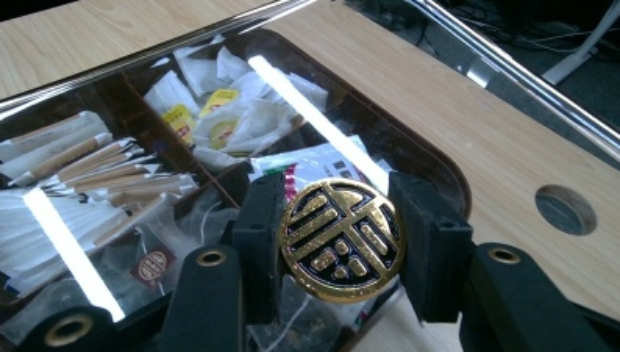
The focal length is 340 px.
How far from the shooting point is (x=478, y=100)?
0.36 meters

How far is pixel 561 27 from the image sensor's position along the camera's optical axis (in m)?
1.72

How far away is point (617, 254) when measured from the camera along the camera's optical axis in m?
0.27

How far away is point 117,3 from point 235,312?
49.6cm

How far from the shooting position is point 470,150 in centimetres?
32.1

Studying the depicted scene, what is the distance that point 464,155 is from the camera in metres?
0.32

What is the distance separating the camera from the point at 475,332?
0.226 feet

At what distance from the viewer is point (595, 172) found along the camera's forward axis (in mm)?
317

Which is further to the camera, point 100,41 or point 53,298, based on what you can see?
point 100,41

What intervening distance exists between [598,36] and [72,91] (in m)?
1.93

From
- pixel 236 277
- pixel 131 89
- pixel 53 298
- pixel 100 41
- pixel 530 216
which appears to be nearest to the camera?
pixel 236 277

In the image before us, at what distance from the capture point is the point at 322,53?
0.39m

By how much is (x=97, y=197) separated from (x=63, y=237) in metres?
0.03

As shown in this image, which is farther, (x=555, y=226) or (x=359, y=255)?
(x=555, y=226)

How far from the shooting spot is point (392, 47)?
16.19 inches

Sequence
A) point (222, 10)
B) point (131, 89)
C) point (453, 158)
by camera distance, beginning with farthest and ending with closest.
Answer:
point (222, 10) > point (453, 158) > point (131, 89)

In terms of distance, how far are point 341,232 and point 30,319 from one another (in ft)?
0.55

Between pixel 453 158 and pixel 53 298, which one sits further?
pixel 453 158

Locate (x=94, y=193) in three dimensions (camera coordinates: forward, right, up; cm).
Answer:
(20.3, -13.1, -1.0)

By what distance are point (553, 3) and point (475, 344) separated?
2.13 metres

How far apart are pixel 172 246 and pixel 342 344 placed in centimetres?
10.3

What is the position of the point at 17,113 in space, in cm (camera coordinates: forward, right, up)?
(22.4, -19.7, 4.2)

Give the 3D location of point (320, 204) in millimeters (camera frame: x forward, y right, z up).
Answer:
(94, 3, -8)
